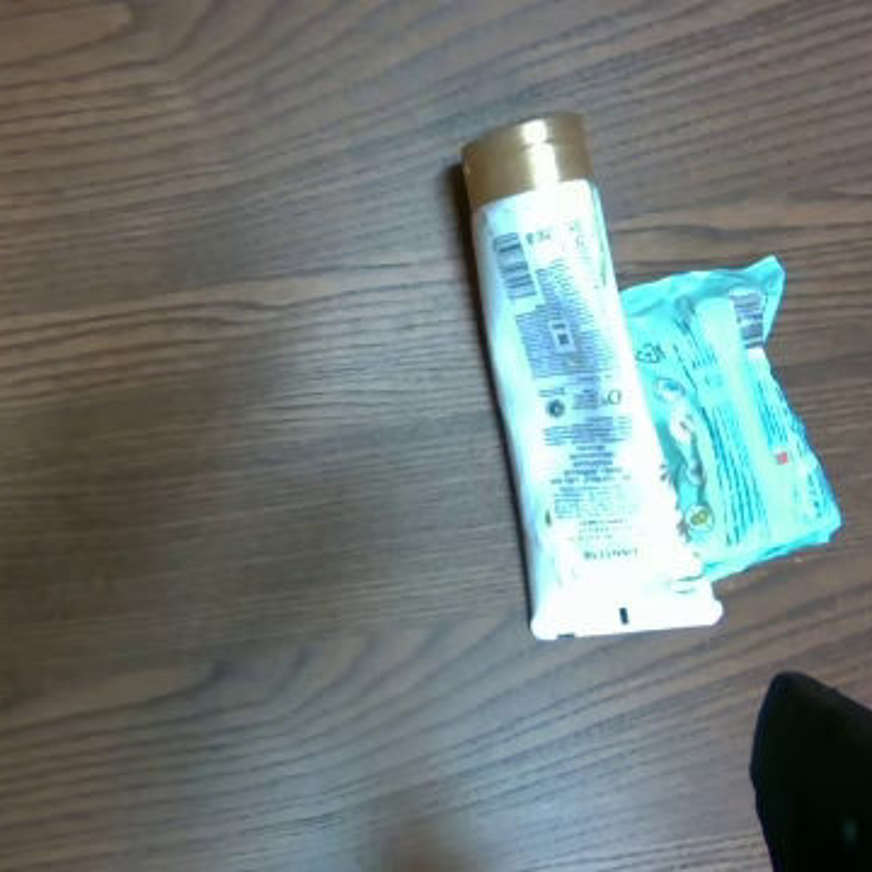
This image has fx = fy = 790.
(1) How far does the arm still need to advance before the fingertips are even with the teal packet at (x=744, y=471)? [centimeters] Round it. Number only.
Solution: 21
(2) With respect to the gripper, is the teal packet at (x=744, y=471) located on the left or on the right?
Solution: right
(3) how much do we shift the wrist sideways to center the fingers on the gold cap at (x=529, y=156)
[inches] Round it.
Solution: right by 3
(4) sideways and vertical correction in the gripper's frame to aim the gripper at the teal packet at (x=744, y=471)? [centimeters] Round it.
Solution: right by 17 / down by 8
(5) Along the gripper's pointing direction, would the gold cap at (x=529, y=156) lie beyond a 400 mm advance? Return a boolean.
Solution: False
